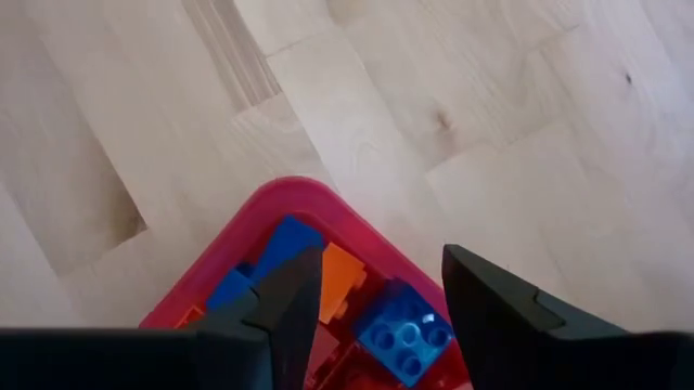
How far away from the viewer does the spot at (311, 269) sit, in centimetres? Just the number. 9
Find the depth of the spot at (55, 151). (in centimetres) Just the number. 17
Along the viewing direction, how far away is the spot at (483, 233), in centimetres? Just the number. 20
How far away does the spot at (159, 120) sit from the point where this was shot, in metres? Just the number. 0.18
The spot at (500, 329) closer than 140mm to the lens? Yep
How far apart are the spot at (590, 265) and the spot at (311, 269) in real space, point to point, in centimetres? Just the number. 20
